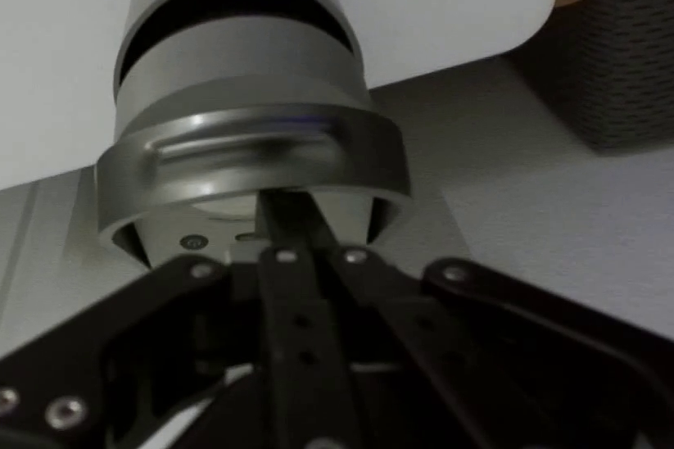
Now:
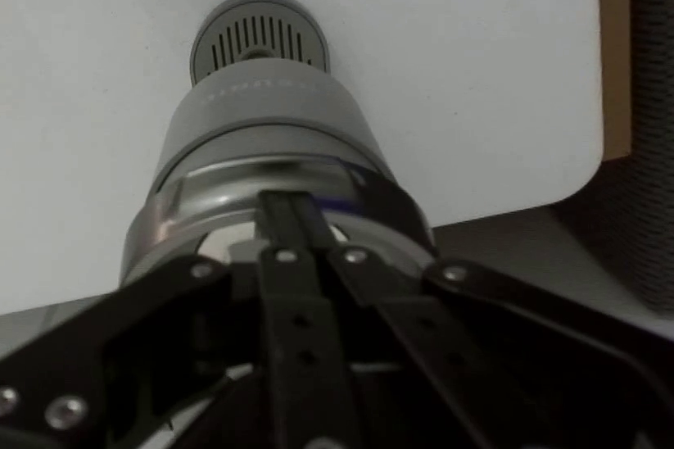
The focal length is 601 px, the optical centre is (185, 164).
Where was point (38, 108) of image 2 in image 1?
out of view
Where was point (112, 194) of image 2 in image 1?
[83, 68]
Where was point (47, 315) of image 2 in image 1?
[31, 192]
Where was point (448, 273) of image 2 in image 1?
on the gripper
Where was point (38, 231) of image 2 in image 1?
[13, 110]
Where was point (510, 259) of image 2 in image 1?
[468, 111]
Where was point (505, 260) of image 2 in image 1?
[464, 112]
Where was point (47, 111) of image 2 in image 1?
out of view
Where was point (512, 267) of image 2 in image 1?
[470, 119]
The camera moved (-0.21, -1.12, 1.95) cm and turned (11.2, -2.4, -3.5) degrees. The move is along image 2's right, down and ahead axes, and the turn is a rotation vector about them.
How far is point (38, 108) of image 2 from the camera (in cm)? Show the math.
In image 1: out of view, so can't triangulate
Estimated depth ≈ 55.2 cm
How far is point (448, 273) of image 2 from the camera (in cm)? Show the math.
In image 1: it moves with the camera, so can't triangulate
Estimated depth ≈ 12.1 cm
